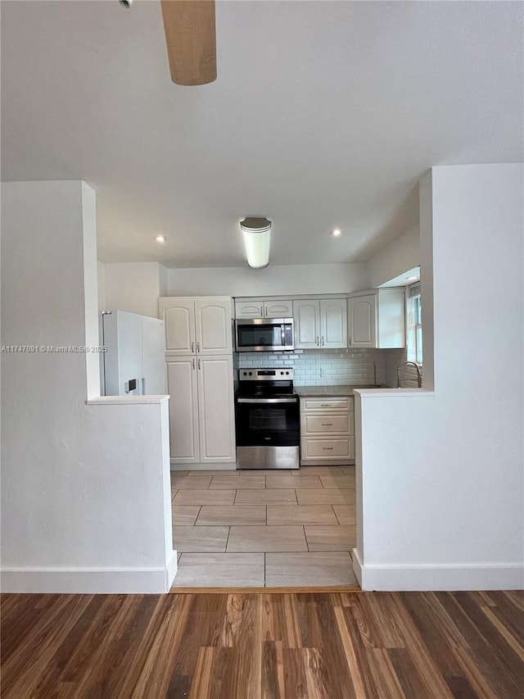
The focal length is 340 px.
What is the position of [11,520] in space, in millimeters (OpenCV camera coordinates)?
(-1416, 969, 1918)

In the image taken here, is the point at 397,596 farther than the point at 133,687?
Yes

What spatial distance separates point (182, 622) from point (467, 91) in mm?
2640

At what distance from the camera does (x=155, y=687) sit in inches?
53.6

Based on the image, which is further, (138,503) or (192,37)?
(138,503)

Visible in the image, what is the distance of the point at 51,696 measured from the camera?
1.35 meters

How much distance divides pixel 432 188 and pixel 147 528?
2.47 meters

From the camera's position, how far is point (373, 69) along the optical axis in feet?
3.84

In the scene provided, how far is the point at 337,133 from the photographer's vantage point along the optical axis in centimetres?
150

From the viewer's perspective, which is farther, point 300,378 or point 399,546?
point 300,378

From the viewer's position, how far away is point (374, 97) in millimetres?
1305

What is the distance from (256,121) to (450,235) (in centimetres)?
121

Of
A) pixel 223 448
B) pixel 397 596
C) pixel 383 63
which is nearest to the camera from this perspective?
pixel 383 63

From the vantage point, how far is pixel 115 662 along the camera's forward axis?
1479 millimetres

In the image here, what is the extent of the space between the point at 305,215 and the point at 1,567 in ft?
9.52

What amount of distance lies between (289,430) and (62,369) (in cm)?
248

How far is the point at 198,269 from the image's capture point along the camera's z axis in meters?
4.09

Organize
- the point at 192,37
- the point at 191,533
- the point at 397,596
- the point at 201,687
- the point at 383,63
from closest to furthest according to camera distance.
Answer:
the point at 192,37
the point at 383,63
the point at 201,687
the point at 397,596
the point at 191,533

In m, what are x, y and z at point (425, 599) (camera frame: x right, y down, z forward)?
(0.87, 1.34, 1.81)

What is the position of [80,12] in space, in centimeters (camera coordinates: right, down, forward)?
(-51, -95, 96)

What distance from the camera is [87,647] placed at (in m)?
1.56

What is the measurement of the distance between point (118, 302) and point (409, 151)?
10.2 feet

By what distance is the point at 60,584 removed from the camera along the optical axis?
1913 mm
